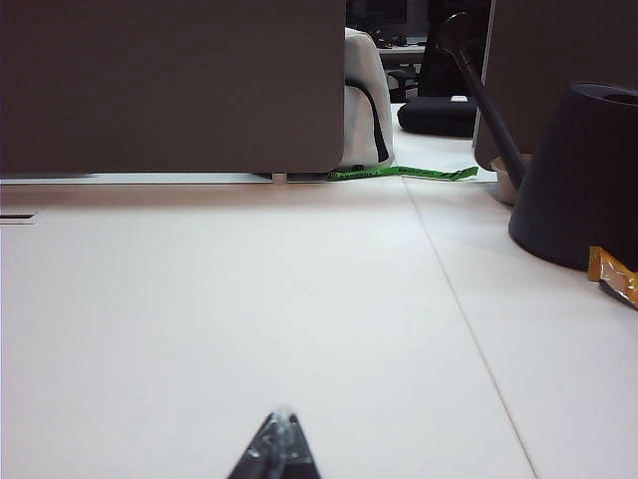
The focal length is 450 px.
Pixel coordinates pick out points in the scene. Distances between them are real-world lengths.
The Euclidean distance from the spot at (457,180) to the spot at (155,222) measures 46.9 cm.
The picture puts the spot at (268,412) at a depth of 30.9 cm.
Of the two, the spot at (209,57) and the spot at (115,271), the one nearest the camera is the spot at (115,271).
